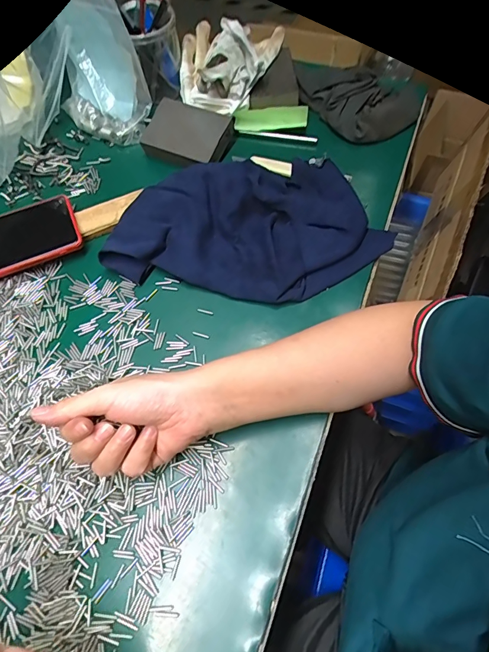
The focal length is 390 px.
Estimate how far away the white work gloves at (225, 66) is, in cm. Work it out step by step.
Edge pixels: (182, 42), (283, 42)
Physical size ≈ 13.7 cm
Size in the image = 283 - 182 = 101 px
Distance from the camera = focal length * physical size / size in the image = 390 * 13.7 / 101 = 52.9 cm
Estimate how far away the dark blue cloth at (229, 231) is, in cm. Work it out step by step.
Edge pixels: (108, 235), (395, 235)
Physical size ≈ 31.9 cm
Size in the image = 395 - 108 = 287 px
Distance from the camera = focal length * physical size / size in the image = 390 * 31.9 / 287 = 43.3 cm
